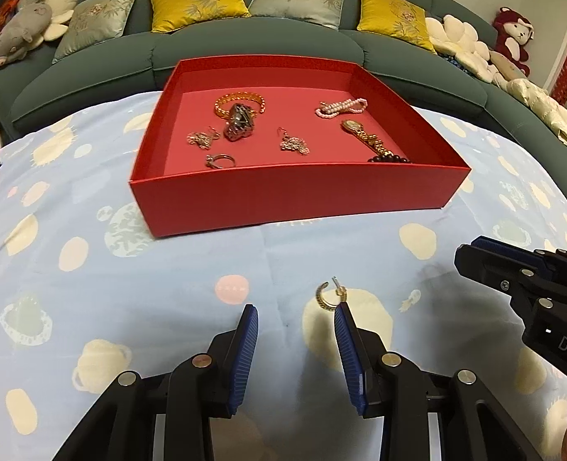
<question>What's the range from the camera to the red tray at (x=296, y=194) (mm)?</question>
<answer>151mm</answer>
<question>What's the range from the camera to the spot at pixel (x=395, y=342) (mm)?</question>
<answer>127mm</answer>
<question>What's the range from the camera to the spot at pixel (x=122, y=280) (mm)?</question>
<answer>135mm</answer>
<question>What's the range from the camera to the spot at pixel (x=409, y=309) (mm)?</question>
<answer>141mm</answer>
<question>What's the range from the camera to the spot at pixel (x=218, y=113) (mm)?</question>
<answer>247mm</answer>
